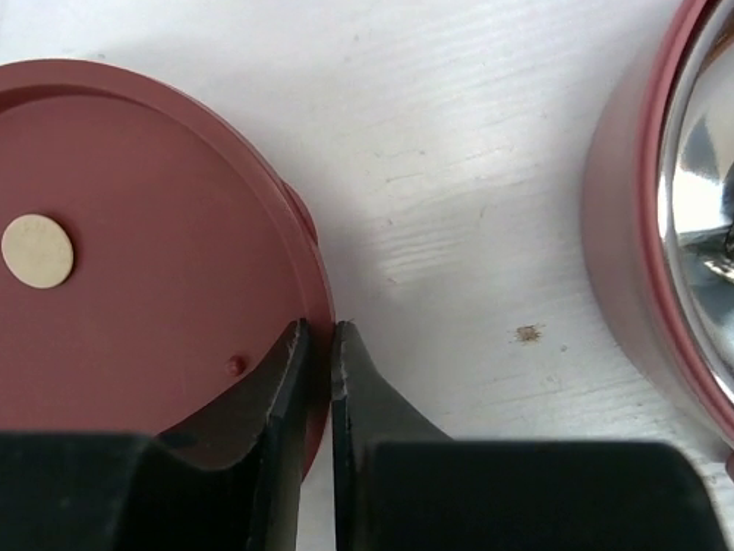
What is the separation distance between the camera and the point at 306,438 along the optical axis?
142 millimetres

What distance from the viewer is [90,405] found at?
0.162 m

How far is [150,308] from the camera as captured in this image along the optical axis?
154 millimetres

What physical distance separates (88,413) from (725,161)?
0.196 metres

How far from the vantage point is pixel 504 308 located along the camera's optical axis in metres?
0.178

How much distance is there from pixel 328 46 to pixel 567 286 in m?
0.108

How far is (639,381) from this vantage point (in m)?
0.171

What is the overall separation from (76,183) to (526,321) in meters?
0.134

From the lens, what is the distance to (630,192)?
0.112 metres

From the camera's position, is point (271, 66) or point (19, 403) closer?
point (19, 403)

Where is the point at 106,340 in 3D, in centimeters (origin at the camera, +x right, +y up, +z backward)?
(-7.3, -1.8, -15.8)

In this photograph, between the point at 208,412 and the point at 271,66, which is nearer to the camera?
the point at 208,412

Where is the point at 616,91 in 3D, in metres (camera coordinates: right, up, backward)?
(0.072, 0.054, -0.168)

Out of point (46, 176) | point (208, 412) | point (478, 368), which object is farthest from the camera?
point (478, 368)

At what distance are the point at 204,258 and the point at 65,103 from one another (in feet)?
0.178

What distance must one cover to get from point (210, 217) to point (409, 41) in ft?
0.286

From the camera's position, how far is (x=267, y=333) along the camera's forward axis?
0.150 metres

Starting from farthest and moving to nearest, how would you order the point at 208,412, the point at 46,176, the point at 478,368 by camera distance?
the point at 478,368 → the point at 46,176 → the point at 208,412

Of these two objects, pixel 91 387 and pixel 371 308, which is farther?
pixel 371 308

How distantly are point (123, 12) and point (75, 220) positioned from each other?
94mm

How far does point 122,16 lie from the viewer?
20.2cm

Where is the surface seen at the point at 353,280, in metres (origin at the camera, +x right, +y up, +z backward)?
(-0.004, -0.002, -0.187)

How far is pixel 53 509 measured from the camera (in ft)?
0.103
